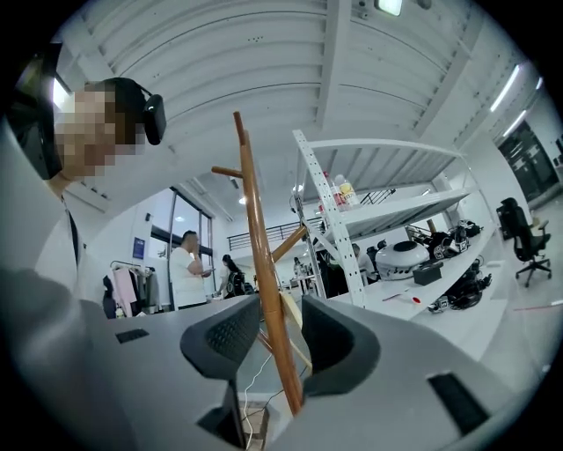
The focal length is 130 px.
What's the camera's distance to the rack pole @ (256, 239) in metres? Format: JSON
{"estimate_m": 0.23}
